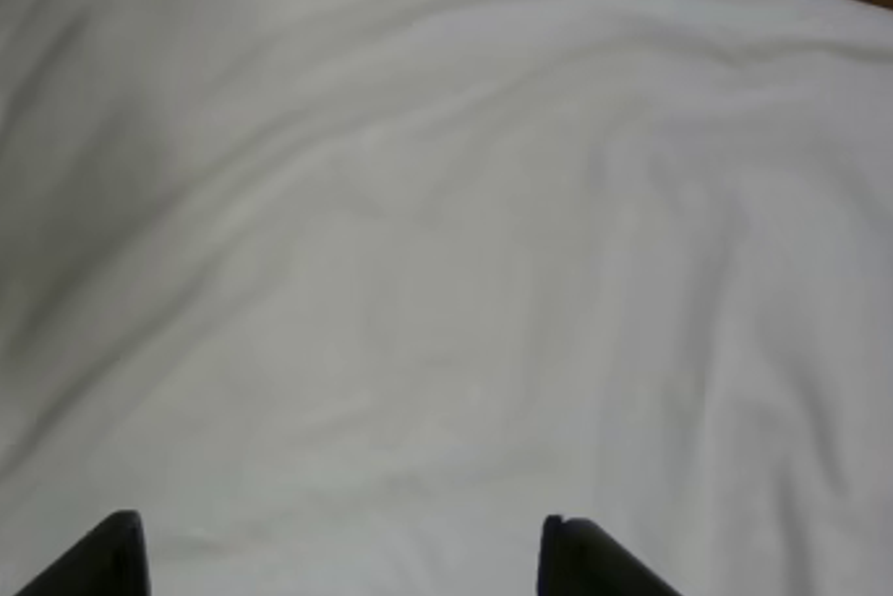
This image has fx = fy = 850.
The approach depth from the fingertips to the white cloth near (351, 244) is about 25.5 cm.
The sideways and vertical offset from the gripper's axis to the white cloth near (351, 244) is 0.7 cm to the left and 7.9 cm down.
